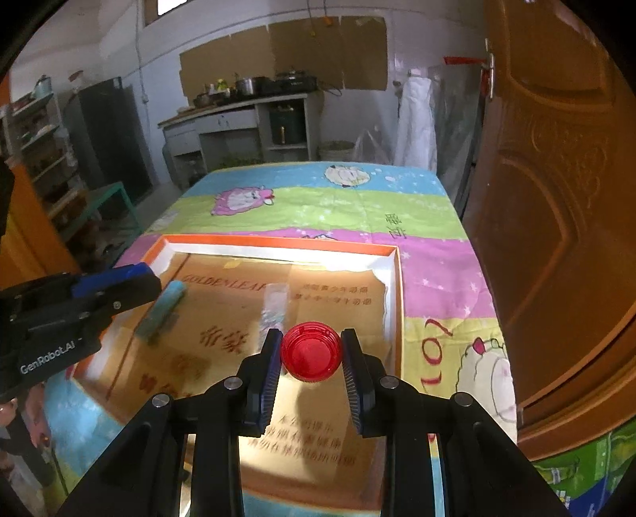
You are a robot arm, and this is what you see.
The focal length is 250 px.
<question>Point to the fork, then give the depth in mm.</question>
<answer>not in frame</answer>
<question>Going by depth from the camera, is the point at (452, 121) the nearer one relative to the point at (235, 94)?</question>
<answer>yes</answer>
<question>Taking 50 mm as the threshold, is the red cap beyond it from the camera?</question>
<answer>yes</answer>
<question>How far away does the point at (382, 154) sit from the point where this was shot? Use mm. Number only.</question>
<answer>1135</answer>
